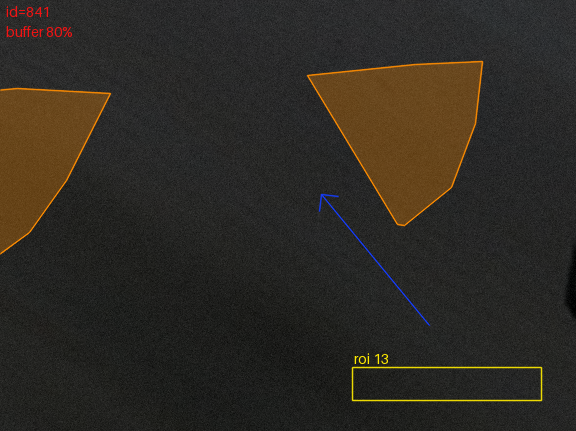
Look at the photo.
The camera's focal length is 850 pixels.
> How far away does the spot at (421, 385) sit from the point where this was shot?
14.9 cm.
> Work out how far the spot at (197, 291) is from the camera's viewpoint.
14.1 cm.
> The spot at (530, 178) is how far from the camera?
15.4 cm.
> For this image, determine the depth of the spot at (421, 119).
15.0 cm.
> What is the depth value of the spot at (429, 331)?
14.9 cm.
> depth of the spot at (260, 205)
14.3 cm.
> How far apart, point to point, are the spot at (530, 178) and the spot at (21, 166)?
8.6 cm.
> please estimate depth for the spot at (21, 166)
13.4 cm.
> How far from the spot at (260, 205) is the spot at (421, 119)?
3.1 cm.
